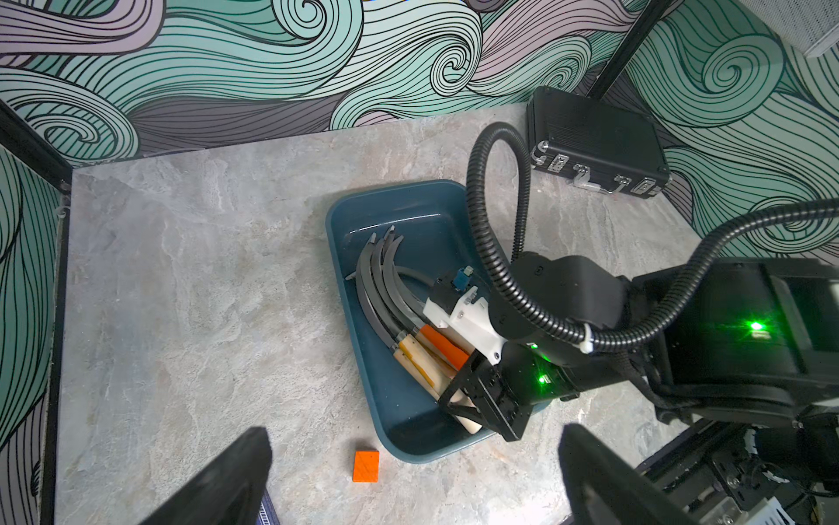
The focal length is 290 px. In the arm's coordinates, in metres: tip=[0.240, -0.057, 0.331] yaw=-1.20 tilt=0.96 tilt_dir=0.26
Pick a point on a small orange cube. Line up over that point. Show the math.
Small orange cube: pixel (365, 471)
Where the gripper would land: (379, 432)
Offset right in the image ≈ -0.011 m
Offset up in the image ≈ -0.037 m
Image right, in the arm's axes = (cos(yaw), sin(yaw)) = (cos(-1.20), sin(-1.20)) = (0.362, -0.932)
Image up, in the arm's axes = (-sin(yaw), cos(yaw)) = (0.932, 0.362)
Move = offset right · image right + offset up · image up = -0.011 · (0.362, -0.932) + (-0.037) · (0.932, 0.362) = (-0.038, -0.003) m
Target = tip + move = (0.240, -0.057) + (-0.038, -0.003) = (0.202, -0.060) m
Length of the move = √((-0.038)² + (-0.003)²) = 0.038 m
Already lined up (within 0.02 m)? 0.038 ≥ 0.02, so no
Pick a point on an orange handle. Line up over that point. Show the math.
Orange handle: pixel (455, 356)
Where the gripper would land: (379, 432)
Offset right in the image ≈ 0.103 m
Offset up in the image ≈ 0.086 m
Image right, in the arm's axes = (cos(yaw), sin(yaw)) = (cos(-1.20), sin(-1.20)) = (0.362, -0.932)
Image up, in the arm's axes = (-sin(yaw), cos(yaw)) = (0.932, 0.362)
Move = offset right · image right + offset up · image up = 0.103 · (0.362, -0.932) + 0.086 · (0.932, 0.362) = (0.117, -0.065) m
Target = tip + move = (0.240, -0.057) + (0.117, -0.065) = (0.357, -0.122) m
Length of the move = √(0.117² + (-0.065)²) = 0.134 m
Already lined up (within 0.02 m)? 0.134 ≥ 0.02, so no
